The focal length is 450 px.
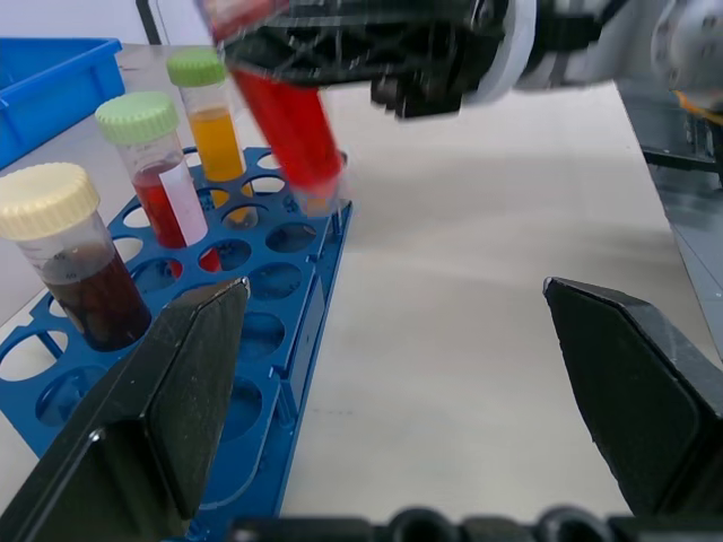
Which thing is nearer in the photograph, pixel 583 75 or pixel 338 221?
pixel 583 75

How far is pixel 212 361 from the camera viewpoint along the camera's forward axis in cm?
7.9

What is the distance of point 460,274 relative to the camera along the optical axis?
0.915ft

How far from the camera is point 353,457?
0.196 m

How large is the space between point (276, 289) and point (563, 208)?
0.224 m

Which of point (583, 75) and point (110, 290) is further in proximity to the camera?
point (583, 75)

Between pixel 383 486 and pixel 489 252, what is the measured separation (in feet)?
0.547

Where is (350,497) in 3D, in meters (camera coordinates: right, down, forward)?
(-0.004, 0.094, 0.184)

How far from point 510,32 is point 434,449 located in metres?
0.173

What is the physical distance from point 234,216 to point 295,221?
0.042 meters

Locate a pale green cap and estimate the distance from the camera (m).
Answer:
[138, 117], 0.195 m

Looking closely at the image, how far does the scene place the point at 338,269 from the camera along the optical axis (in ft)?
0.960

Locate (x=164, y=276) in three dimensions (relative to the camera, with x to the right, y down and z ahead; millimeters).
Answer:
(-106, 2, 240)

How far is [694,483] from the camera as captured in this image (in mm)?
62

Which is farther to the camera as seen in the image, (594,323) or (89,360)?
(89,360)

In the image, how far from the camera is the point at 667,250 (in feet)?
0.942

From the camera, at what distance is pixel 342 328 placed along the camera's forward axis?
255 millimetres

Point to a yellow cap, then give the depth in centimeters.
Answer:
[48, 201], 14.6 centimeters

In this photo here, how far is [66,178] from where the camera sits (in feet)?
0.505
